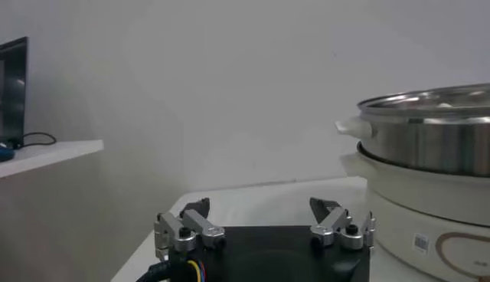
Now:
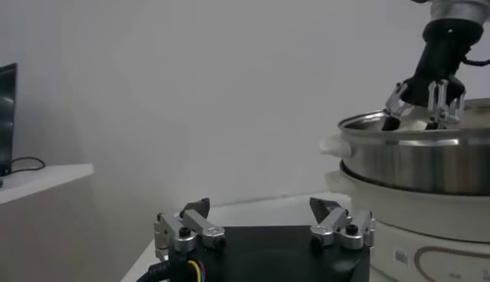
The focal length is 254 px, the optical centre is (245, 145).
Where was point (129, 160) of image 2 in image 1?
[138, 140]
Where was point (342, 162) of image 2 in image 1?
[360, 144]
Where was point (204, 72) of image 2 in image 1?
[216, 51]
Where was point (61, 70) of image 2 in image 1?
[71, 47]
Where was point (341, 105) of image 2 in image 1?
[358, 88]
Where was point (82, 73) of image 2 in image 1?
[92, 49]
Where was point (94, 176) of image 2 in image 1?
[104, 153]
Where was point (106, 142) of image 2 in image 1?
[115, 121]
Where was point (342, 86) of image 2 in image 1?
[360, 69]
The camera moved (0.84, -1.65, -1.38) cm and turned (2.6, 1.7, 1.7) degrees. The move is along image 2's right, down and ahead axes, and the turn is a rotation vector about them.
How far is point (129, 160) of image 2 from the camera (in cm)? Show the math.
In image 1: (138, 140)
Lens distortion: small
Corrected for the turn = (138, 140) rotated by (-2.6, -1.7, -1.7) degrees = (129, 155)
Shift in y = 155 − 160 = -5 px, too small to triangulate
Depth ≈ 75.1 cm
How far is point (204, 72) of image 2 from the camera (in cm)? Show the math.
In image 1: (216, 51)
Lens distortion: small
Corrected for the turn = (216, 51) rotated by (-2.6, -1.7, -1.7) degrees = (206, 65)
Shift in y = 65 − 72 = -7 px, too small to triangulate
Depth ≈ 68.5 cm
